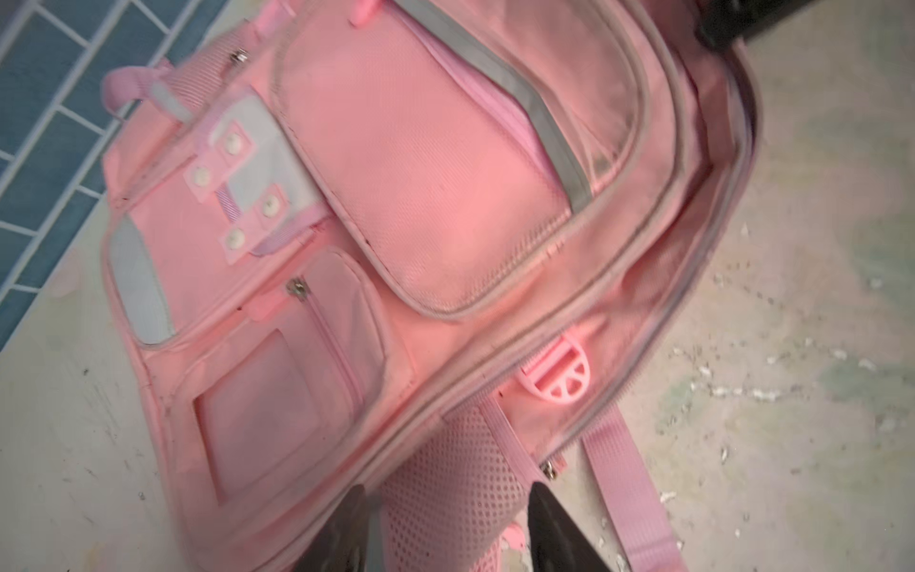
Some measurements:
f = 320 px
Operator: Give me the in-plane correction for aiming the gripper at the bag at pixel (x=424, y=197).
Robot: Approximately 0.9 centimetres to the left and 6.3 centimetres up.
Operator: Lateral shift needed to align the end effector with the strap at pixel (x=636, y=511)?
Robot: It's 10.8 centimetres to the right.
Operator: Which direction and how far sideways to align the fingertips with the pink buckle at pixel (x=554, y=374)?
Robot: I'd say 4.9 centimetres to the right.
Operator: Tell me the along-axis distance from the gripper's tips to the bag.
Robot: 10.9 centimetres more.
Operator: What's the range from the camera to the pink buckle at pixel (x=554, y=374)?
Robot: Approximately 14.1 centimetres.
Operator: Please report the distance between the lens and the strap at pixel (x=636, y=511).
Robot: Somewhere near 17.7 centimetres.
